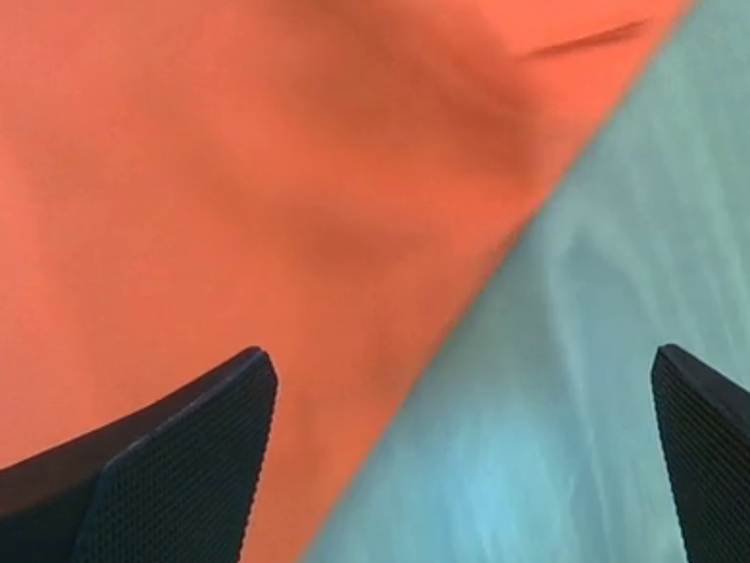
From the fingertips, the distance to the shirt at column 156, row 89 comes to 12.7 cm.
